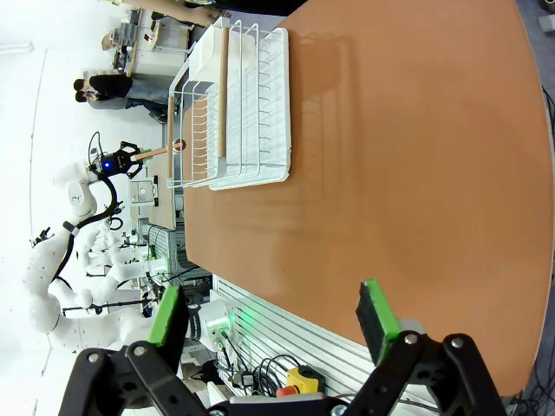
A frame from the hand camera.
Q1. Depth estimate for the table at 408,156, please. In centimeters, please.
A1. approximately 37.4 cm

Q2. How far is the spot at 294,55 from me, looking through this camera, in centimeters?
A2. approximately 60.1 cm

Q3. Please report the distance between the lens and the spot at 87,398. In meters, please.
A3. approximately 0.079 m

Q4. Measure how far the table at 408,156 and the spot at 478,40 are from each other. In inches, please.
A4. approximately 6.9 in

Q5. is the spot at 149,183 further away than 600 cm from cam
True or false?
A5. false

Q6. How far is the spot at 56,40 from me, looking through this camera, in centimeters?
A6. approximately 271.3 cm

